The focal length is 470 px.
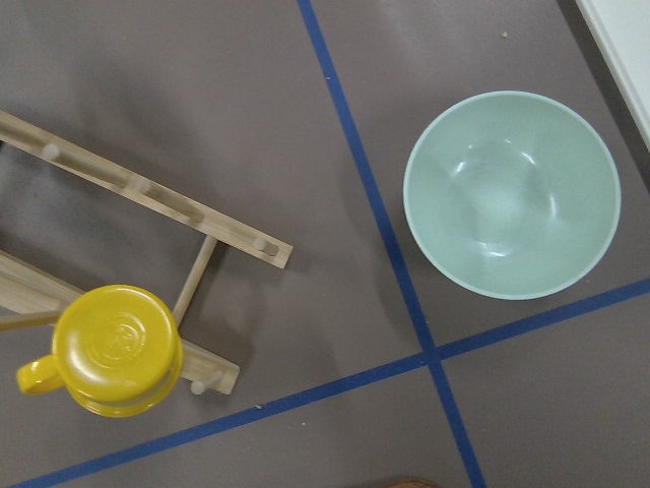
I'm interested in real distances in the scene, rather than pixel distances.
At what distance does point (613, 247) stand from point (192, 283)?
316 mm

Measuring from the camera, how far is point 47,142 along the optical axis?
12.51 inches

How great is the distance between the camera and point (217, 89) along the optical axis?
0.385 meters

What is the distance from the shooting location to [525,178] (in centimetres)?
34.2

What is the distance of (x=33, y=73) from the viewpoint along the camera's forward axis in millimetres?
401

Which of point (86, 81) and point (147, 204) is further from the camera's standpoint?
point (86, 81)

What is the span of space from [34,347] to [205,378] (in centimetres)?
16.5

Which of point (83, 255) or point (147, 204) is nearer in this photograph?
point (147, 204)

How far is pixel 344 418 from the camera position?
1.165 feet

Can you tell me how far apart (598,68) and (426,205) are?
0.176 meters

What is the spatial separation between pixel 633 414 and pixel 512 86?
256 mm

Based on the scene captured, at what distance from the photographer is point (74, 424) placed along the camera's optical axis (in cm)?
37.3

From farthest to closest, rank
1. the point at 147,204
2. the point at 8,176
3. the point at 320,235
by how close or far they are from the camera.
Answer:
1. the point at 8,176
2. the point at 320,235
3. the point at 147,204

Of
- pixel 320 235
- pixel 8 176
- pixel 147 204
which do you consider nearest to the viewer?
pixel 147 204

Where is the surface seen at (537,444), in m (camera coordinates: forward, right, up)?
(0.341, 0.154, -0.144)

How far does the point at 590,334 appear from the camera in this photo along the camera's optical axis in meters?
0.344

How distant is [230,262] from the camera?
0.372m

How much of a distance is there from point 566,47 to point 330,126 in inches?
7.47

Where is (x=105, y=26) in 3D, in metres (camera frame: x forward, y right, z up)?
(0.398, -0.186, 0.186)

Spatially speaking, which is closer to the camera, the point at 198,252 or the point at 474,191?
the point at 474,191

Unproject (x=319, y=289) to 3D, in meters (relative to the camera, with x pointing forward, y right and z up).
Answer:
(0.364, -0.004, -0.033)

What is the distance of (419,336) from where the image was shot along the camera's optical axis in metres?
0.355

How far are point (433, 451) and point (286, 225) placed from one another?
0.202m
